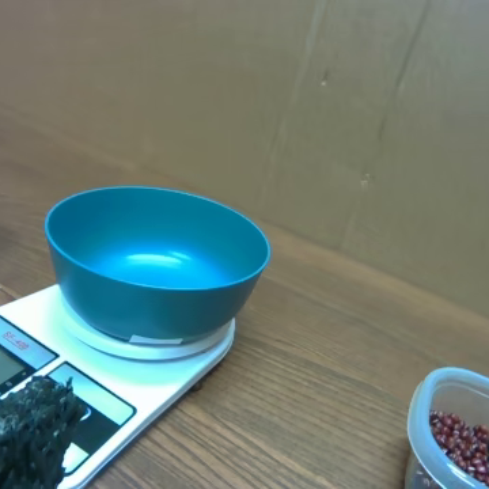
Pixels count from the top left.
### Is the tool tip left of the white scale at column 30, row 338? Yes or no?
no

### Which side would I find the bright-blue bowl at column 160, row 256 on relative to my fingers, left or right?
I'm going with left.

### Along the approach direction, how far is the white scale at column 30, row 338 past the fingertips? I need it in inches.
I'd say 7.2 in.

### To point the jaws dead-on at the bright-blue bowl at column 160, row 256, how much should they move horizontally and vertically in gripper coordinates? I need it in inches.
Move 4.9 in to the left and 4.4 in down.

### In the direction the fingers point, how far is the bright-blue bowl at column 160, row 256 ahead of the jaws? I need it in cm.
The bright-blue bowl at column 160, row 256 is 29.8 cm ahead.

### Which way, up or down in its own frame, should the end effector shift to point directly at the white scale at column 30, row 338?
In the gripper's frame, pointing straight at the white scale at column 30, row 338 requires the gripper to move down.

